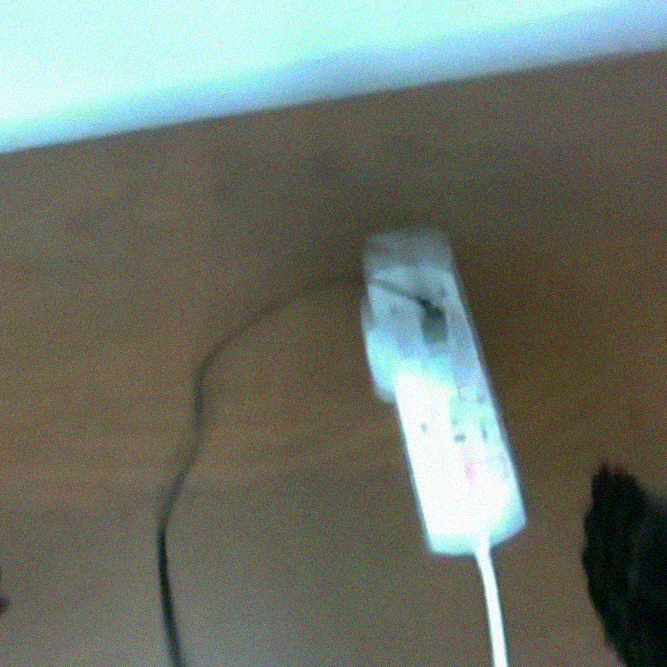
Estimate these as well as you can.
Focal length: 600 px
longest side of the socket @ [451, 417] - 25.4 centimetres.
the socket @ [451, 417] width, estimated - 6.7 centimetres.
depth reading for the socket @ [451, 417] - 40.7 centimetres.
